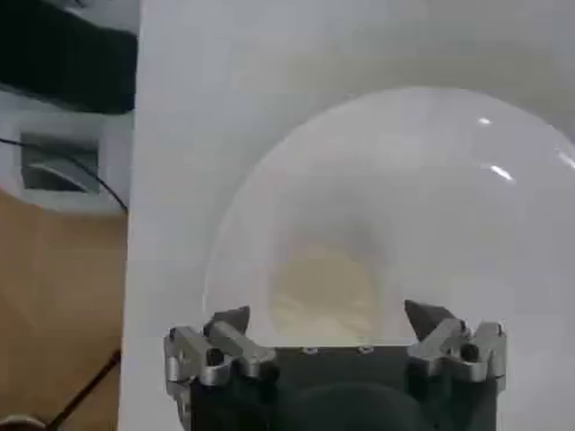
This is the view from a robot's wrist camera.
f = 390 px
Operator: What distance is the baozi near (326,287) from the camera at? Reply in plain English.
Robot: The baozi near (326,287) is at a depth of 288 millimetres.
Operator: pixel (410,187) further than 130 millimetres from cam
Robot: Yes.
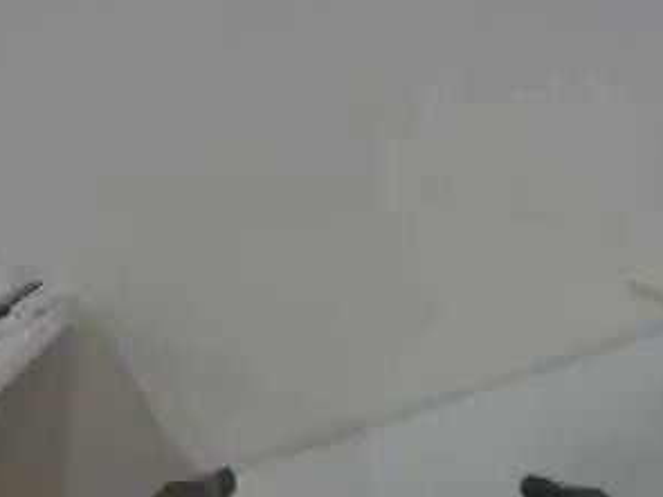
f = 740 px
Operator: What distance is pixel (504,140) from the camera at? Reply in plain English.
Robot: Pixel (504,140) is at a depth of 615 millimetres.
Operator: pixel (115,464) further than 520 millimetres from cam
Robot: Yes.
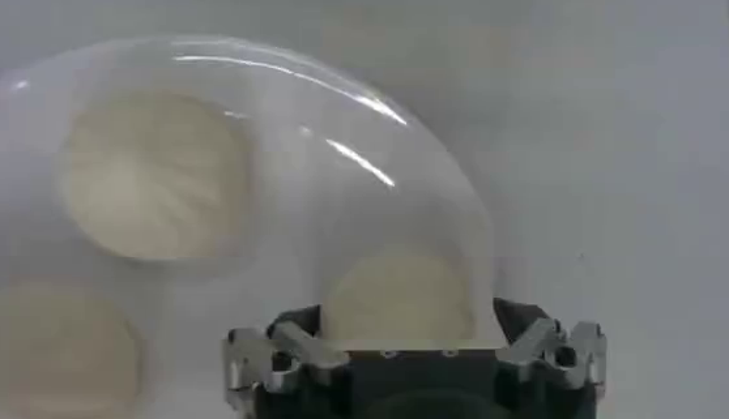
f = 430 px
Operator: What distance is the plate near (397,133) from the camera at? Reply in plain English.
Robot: The plate near (397,133) is at a depth of 236 millimetres.
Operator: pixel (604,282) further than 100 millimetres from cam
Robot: Yes.
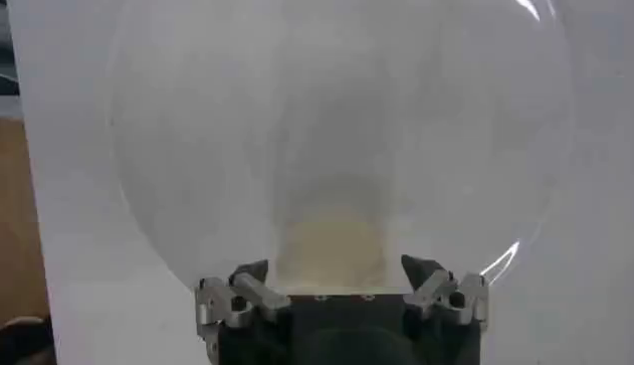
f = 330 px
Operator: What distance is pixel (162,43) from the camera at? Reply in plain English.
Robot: Pixel (162,43) is at a depth of 212 millimetres.
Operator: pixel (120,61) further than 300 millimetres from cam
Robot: No.
